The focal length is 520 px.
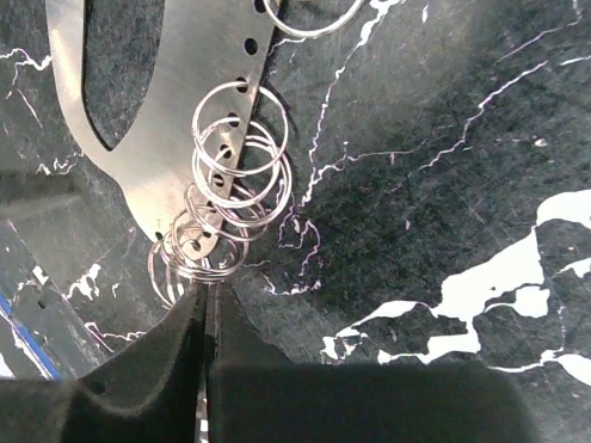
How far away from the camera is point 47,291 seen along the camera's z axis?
0.808 ft

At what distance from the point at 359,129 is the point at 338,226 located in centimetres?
2.7

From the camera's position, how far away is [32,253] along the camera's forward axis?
0.23m

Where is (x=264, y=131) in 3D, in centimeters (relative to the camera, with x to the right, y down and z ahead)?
(-0.8, -2.3, 13.6)

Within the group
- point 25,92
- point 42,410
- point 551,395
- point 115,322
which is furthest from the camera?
point 115,322

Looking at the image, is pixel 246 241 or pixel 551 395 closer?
pixel 551 395

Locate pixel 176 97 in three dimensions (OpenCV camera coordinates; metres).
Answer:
(-0.034, -0.035, 0.146)

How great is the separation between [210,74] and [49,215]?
11.6 centimetres

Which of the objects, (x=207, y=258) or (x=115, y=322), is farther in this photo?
(x=115, y=322)

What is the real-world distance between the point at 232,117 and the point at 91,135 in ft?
0.20

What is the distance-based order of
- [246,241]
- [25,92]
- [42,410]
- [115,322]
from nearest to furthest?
[42,410] → [246,241] → [25,92] → [115,322]

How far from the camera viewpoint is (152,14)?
0.14 m

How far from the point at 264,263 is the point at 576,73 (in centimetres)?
9.2

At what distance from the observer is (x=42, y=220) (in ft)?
0.71

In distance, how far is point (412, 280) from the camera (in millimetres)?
132

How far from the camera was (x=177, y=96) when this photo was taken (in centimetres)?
14.5

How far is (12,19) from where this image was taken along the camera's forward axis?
16.8 centimetres

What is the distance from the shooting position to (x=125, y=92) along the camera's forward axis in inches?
6.11

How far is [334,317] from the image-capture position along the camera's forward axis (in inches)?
5.93

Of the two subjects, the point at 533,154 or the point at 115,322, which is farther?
the point at 115,322

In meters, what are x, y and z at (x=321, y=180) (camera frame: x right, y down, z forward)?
(0.006, -0.010, 0.133)

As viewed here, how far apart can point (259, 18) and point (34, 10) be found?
0.290 ft
